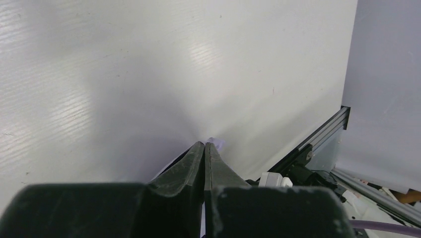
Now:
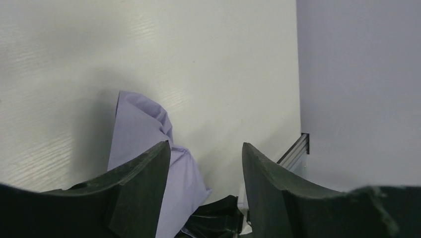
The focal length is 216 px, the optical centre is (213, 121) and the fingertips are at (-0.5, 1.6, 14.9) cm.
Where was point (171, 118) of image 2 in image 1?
[189, 86]
